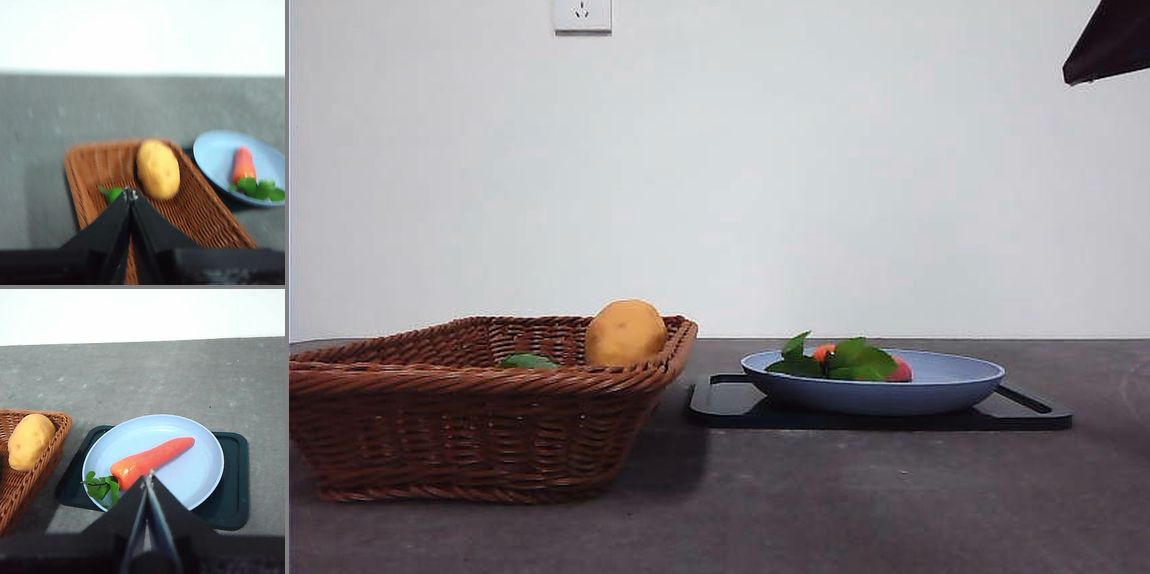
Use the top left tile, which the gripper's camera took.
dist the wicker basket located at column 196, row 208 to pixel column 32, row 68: 22.1 inches
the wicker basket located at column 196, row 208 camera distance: 15.7 inches
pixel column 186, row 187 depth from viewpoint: 16.7 inches
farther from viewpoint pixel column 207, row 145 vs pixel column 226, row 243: pixel column 207, row 145
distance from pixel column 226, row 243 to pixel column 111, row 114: 15.3 inches
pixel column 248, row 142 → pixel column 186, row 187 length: 10.6 inches
